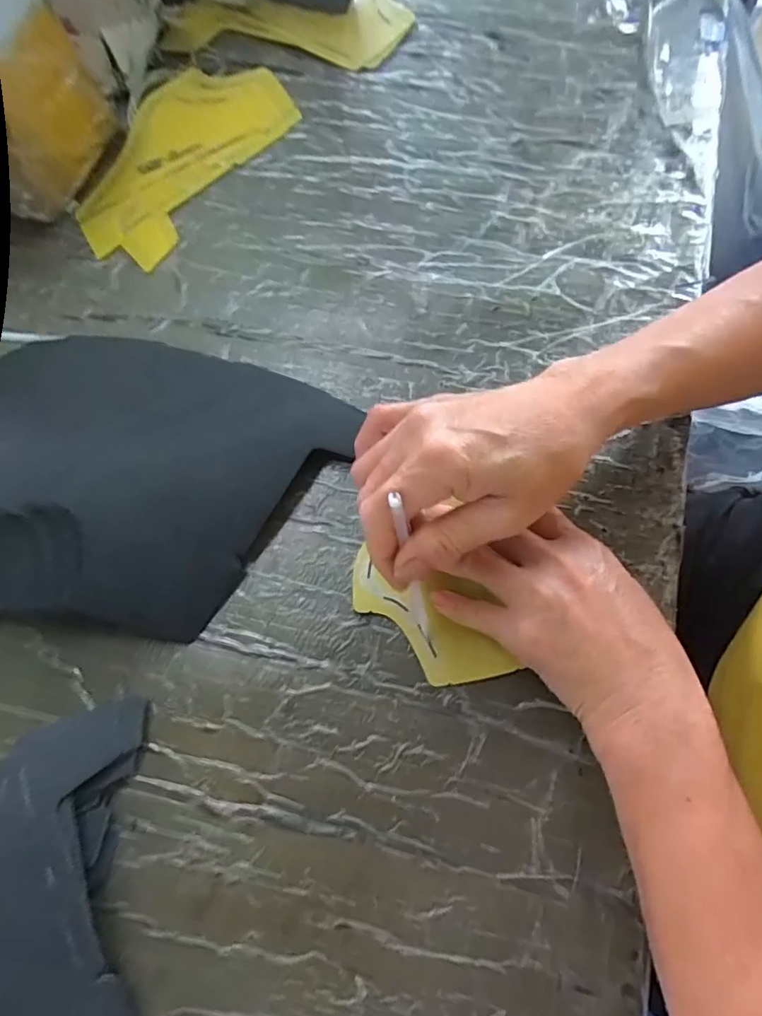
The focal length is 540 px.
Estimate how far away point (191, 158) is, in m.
0.419
